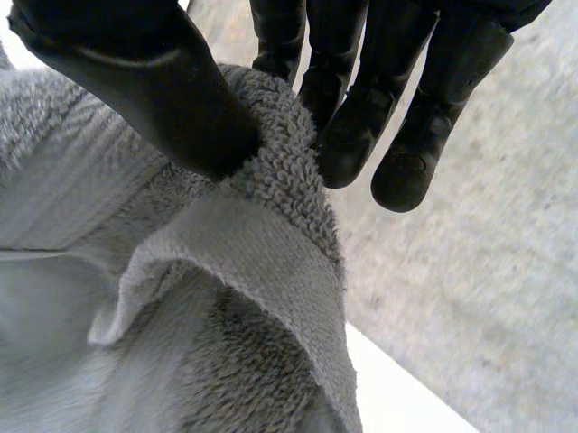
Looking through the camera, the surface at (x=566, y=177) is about 52.2 cm away.
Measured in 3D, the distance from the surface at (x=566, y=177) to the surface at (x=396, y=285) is 31.6 cm.
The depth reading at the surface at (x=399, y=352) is 66.2 cm.
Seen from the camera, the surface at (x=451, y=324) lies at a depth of 61.3 cm.
